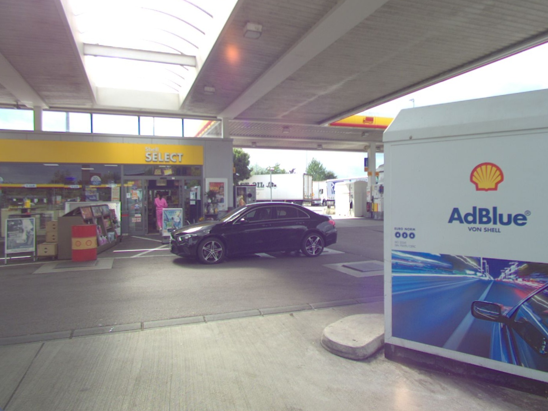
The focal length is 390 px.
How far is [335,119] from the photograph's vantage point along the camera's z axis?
17.6 metres

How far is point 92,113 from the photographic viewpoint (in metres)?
15.9

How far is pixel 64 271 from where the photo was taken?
8868 mm

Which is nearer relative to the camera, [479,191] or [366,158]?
[479,191]

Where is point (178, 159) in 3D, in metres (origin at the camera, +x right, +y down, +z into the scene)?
(-4.00, -1.88, 16.57)

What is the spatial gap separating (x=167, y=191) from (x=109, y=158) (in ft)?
22.4

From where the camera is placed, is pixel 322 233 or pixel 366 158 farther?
pixel 366 158

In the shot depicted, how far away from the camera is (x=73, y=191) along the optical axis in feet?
74.0

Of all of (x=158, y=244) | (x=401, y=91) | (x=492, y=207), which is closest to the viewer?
(x=492, y=207)

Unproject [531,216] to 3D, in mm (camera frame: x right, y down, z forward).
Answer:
(1945, 83, 2929)

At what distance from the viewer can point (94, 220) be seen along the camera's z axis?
1190cm

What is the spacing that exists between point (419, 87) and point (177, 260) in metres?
8.28

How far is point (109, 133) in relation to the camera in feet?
51.7

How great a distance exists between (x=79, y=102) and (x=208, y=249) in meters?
8.87

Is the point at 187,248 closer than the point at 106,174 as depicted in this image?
Yes

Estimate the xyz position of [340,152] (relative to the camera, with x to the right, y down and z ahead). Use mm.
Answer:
(5166, -4031, 30483)

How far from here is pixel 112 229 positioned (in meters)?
13.3

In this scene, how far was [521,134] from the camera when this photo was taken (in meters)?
2.96

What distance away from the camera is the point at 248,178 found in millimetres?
45709

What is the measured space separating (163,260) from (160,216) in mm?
6280

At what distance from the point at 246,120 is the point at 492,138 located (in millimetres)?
15607

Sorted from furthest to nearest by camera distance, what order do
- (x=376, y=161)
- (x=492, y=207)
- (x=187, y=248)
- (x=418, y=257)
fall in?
(x=376, y=161) > (x=418, y=257) > (x=187, y=248) > (x=492, y=207)

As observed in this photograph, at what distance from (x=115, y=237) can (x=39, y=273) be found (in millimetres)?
4675
